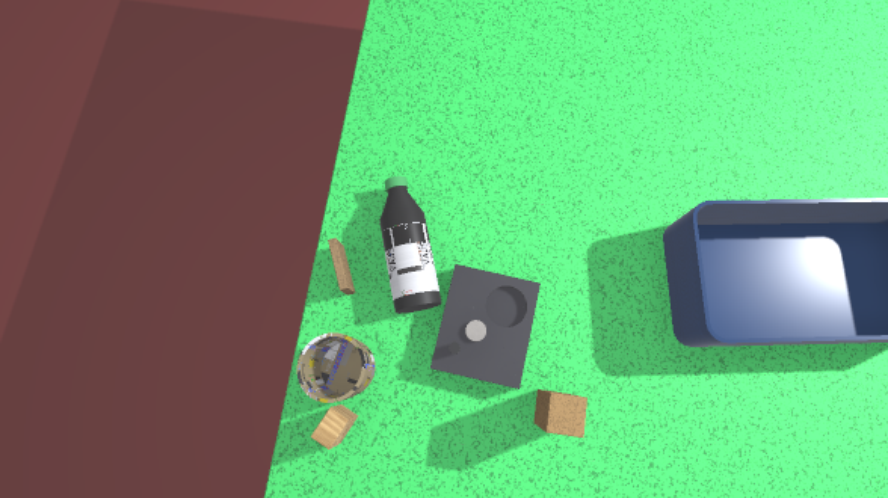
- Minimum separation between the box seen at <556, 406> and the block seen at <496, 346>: 26 millimeters
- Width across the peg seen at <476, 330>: 26 millimeters
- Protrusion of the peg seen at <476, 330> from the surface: 7 millimeters
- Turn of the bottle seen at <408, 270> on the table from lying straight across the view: 79°
